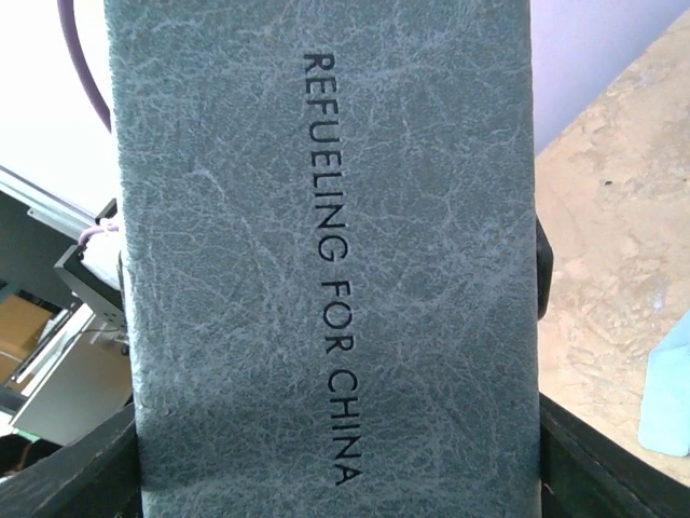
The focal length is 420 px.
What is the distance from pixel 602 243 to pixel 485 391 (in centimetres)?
43.4

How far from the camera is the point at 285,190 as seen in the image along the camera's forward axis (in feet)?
0.221

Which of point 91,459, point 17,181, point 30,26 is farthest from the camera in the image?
point 17,181

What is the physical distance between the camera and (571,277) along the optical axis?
0.438 metres

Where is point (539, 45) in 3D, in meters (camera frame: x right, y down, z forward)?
(0.269, -0.292, 0.580)

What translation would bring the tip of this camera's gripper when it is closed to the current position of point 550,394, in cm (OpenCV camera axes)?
(18.8, 9.3, 29.0)

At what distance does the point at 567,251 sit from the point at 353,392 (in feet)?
1.524

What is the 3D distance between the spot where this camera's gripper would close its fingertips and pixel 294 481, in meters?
0.027

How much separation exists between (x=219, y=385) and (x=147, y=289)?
19mm

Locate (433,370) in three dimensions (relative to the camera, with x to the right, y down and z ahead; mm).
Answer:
(15, 19, 70)

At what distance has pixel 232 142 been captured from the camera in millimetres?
67

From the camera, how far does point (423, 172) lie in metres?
0.068

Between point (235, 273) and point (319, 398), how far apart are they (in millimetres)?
25

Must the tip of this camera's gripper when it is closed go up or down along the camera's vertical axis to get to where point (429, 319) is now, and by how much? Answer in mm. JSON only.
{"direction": "up", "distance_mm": 23}

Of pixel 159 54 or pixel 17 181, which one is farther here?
pixel 17 181

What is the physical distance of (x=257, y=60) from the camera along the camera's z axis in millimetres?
66

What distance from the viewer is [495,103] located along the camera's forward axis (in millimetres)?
68

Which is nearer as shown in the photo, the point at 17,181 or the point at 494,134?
the point at 494,134

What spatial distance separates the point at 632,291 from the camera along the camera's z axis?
14.71 inches

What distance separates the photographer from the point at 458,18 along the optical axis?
6.7 cm

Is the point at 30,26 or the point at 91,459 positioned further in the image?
the point at 30,26

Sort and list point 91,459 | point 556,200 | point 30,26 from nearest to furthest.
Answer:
point 91,459, point 556,200, point 30,26

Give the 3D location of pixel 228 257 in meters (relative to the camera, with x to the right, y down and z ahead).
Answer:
(-0.019, 0.000, 0.067)

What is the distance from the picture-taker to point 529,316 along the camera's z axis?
7.1cm

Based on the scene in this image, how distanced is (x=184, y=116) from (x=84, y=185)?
77.8 cm

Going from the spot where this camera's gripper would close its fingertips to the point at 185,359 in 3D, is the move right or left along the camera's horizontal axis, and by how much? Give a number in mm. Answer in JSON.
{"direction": "left", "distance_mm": 26}

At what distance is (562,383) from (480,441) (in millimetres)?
366
